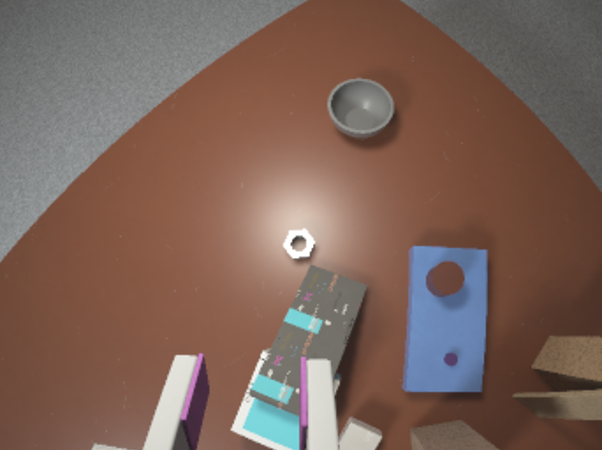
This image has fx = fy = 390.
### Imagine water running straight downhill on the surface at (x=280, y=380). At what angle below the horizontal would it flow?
29°.

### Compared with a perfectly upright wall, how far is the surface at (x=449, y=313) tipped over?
90°.

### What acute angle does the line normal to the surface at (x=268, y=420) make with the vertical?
0°.

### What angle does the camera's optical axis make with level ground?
74°.

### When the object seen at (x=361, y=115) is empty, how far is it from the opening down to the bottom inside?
1.5 inches.

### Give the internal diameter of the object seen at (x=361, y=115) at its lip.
2.9 inches.

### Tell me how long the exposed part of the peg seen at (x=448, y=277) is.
1.3 inches.

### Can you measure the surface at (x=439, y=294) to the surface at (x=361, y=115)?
10.1 inches.

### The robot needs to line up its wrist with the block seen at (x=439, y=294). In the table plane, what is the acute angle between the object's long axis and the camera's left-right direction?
86°.

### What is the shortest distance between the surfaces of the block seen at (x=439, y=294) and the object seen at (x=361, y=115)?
5.7 inches.

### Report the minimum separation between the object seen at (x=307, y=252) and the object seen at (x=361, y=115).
5.1 inches.

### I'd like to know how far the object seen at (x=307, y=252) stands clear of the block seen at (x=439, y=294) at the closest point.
4.5 inches.

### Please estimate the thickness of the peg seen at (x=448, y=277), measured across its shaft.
1.4 inches.

